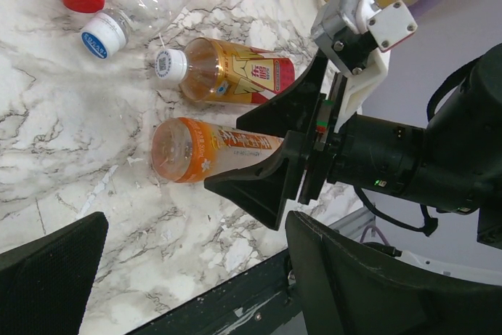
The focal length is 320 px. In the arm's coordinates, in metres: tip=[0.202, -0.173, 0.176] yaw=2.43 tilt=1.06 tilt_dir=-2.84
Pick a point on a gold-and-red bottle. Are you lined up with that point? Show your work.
Gold-and-red bottle: at (241, 70)
Spot straight below the gripper: (64, 193)
Offset right in the image ≈ 0.156 m
Offset up in the image ≈ 0.124 m
Image right, in the arm's axes = (cos(yaw), sin(yaw)) = (cos(2.43), sin(2.43)) = (-0.757, 0.653)
Image up, in the arm's axes = (-sin(yaw), cos(yaw)) = (-0.653, -0.757)
Move = offset right × image right + offset up × image up = 0.156 × (-0.757, 0.653) + 0.124 × (-0.653, -0.757) = (-0.199, 0.008) m
Target = tip + move = (0.202, -0.173) + (-0.199, 0.008) = (0.003, -0.165) m
Length of the move = √((-0.199)² + 0.008²) = 0.199 m
Lined up (within 0.02 m)? 0.199 ≥ 0.02, so no
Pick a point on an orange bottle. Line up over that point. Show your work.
Orange bottle: at (205, 149)
Spot straight below the gripper: (64, 193)
Offset right in the image ≈ 0.106 m
Offset up in the image ≈ 0.040 m
Image right, in the arm's axes = (cos(yaw), sin(yaw)) = (cos(2.43), sin(2.43)) = (-0.757, 0.653)
Image up, in the arm's axes = (-sin(yaw), cos(yaw)) = (-0.653, -0.757)
Move = offset right × image right + offset up × image up = 0.106 × (-0.757, 0.653) + 0.040 × (-0.653, -0.757) = (-0.106, 0.039) m
Target = tip + move = (0.202, -0.173) + (-0.106, 0.039) = (0.096, -0.134) m
Length of the move = √((-0.106)² + 0.039²) = 0.113 m
Lined up to begin with (within 0.02 m)? 0.113 ≥ 0.02, so no
